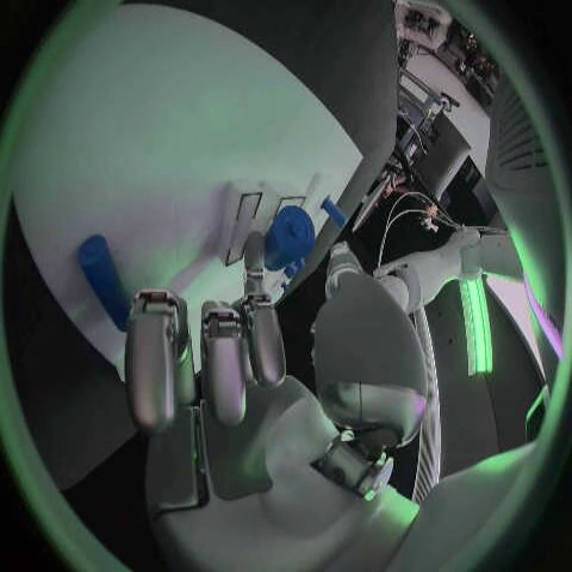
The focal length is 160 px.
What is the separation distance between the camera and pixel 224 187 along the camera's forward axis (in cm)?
8.8

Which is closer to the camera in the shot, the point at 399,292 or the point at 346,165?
the point at 346,165

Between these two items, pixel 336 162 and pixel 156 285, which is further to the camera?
pixel 336 162

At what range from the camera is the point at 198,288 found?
13.0 centimetres

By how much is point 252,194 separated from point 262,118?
0.125 ft

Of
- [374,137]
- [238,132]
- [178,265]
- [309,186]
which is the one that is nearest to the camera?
[238,132]

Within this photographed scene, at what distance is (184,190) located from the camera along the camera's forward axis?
68 mm

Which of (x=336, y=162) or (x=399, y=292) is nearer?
(x=336, y=162)

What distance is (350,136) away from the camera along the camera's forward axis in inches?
6.24

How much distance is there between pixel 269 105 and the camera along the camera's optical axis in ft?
0.225

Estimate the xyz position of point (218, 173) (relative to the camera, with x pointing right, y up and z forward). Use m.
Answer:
(-0.035, 0.050, 0.077)

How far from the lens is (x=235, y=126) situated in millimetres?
65

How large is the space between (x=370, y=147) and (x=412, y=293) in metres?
0.273

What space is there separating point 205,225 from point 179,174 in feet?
0.120

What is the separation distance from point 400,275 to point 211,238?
1.269 feet

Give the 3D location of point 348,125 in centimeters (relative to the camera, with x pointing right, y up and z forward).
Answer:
(7.6, 14.6, 13.9)

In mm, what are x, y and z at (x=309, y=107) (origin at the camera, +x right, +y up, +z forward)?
(20, 102, 87)

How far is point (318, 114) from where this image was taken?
98 millimetres

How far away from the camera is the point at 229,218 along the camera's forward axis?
0.332 ft

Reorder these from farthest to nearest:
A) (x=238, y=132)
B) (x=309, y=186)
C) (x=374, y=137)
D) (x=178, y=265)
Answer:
(x=374, y=137) → (x=309, y=186) → (x=178, y=265) → (x=238, y=132)

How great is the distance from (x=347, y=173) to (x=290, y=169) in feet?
0.536

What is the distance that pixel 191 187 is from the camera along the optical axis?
0.070 m
